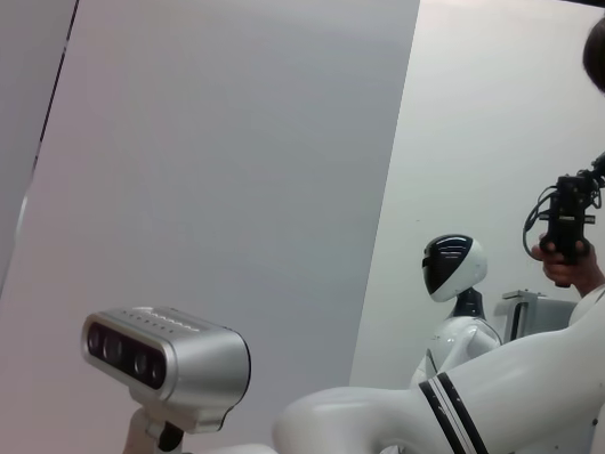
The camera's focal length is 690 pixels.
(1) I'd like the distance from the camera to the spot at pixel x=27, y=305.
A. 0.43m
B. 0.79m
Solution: B
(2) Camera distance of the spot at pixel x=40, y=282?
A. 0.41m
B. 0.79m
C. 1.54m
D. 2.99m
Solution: B
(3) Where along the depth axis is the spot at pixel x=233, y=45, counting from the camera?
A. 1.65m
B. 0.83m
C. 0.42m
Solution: B
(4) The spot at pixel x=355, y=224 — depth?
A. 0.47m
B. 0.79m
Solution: B
